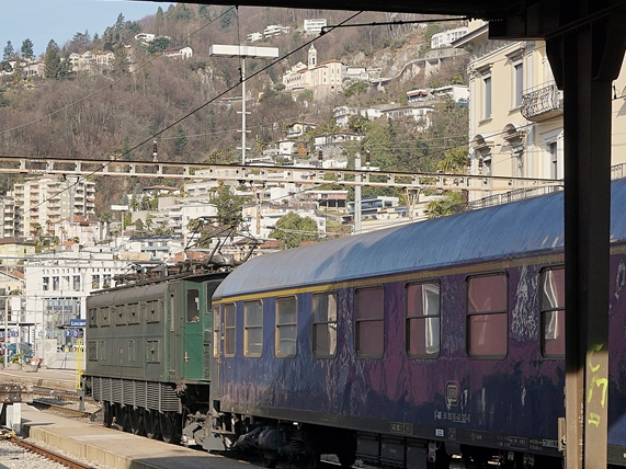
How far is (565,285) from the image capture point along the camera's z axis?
10664 millimetres

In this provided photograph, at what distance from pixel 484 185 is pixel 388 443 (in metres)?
30.2

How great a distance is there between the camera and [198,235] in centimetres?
3313

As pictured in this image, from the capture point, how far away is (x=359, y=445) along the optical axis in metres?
17.4

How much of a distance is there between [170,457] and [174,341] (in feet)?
13.3

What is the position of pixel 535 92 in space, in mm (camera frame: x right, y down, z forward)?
(7906, -5034, 46402)

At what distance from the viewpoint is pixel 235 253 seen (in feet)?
95.5

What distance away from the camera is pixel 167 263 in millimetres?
28852

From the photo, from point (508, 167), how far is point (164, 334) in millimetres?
27576

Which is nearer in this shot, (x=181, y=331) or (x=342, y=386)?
(x=342, y=386)

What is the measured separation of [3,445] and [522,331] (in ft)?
57.9

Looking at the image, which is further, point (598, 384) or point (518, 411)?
point (518, 411)

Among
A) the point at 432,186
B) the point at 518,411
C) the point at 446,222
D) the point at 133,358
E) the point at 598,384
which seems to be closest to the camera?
the point at 598,384

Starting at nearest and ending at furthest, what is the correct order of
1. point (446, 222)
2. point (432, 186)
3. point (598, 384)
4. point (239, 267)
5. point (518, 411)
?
1. point (598, 384)
2. point (518, 411)
3. point (446, 222)
4. point (239, 267)
5. point (432, 186)

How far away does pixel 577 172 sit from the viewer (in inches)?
411

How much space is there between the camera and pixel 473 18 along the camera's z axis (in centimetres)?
1171

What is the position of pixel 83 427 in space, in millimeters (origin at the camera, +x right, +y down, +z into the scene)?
(-5411, 4571, 30609)

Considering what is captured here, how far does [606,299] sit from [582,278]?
25 centimetres

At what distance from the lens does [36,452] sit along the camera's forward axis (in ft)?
83.7

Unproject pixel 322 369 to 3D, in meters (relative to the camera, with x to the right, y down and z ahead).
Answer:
(0.14, 1.88, 18.04)

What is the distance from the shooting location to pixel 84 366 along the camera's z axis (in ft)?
118

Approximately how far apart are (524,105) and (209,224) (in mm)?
19440

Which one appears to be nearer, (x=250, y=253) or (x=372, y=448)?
(x=372, y=448)
